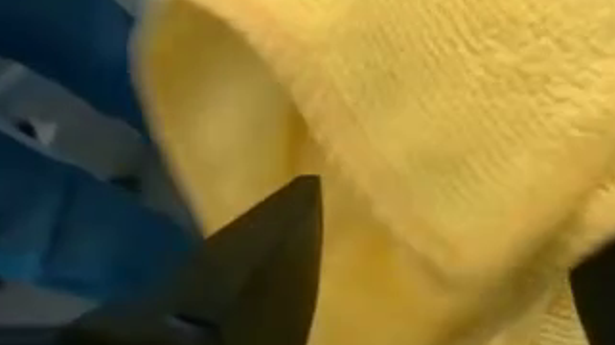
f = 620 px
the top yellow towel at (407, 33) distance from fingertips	3.2 centimetres
